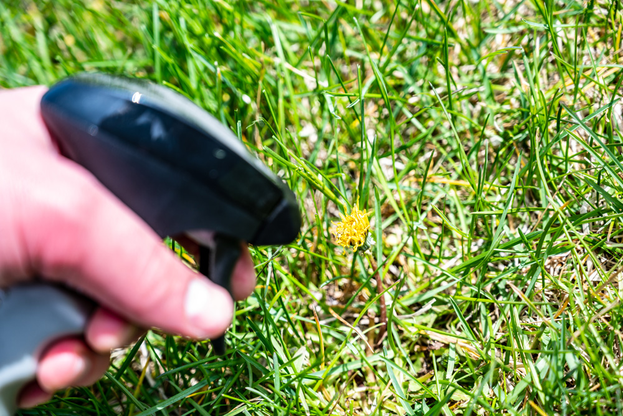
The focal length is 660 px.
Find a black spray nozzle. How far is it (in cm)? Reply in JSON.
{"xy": [172, 166], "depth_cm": 23.8}
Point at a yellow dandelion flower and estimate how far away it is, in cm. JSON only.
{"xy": [352, 228], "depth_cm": 30.1}
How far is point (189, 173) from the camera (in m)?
0.239
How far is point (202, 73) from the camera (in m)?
0.408
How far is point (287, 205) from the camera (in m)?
0.251
